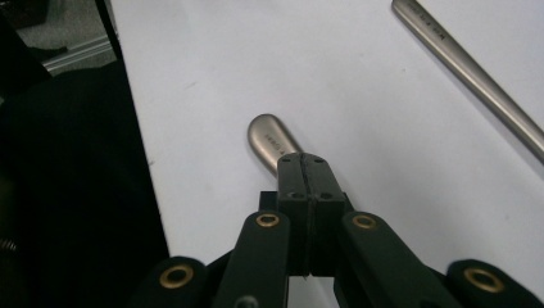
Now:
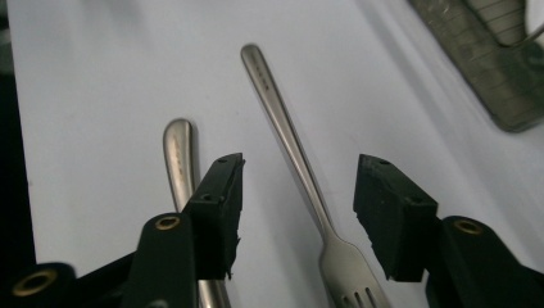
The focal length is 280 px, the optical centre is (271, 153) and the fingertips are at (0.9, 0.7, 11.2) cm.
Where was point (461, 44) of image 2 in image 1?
out of view
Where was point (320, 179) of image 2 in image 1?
out of view
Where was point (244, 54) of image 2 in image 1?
[397, 5]
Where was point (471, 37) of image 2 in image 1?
out of view
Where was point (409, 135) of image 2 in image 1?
out of view
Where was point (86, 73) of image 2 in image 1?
[203, 39]
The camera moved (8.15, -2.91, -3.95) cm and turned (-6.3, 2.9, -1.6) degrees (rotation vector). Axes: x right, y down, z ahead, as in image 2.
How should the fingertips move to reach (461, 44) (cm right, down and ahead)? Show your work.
Match in image 1: out of view, so can't triangulate
Estimated depth ≈ 15.8 cm
Right of the camera ≈ 10.8 cm
Down from the camera ≈ -6.3 cm
Offset = (right, down, depth) - fingertips = (10.8, -6.3, 15.8) - (0.9, 0.7, 11.2) = (9.9, -7.0, 4.6) cm
Would the fingertips close on that exact spot? no
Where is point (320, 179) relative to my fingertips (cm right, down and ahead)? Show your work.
Match in image 1: out of view, so can't triangulate
Estimated depth ≈ 15.5 cm
Right of the camera = (x - centre x) * depth / focal length = (320 - 271) * 15.5 / 280 = 2.7 cm
Down from the camera = (y - centre y) * depth / focal length = (179 - 153) * 15.5 / 280 = 1.4 cm
Offset = (right, down, depth) - fingertips = (2.7, 1.4, 15.5) - (0.9, 0.7, 11.2) = (1.8, 0.7, 4.3) cm
Would the fingertips close on that exact spot? no
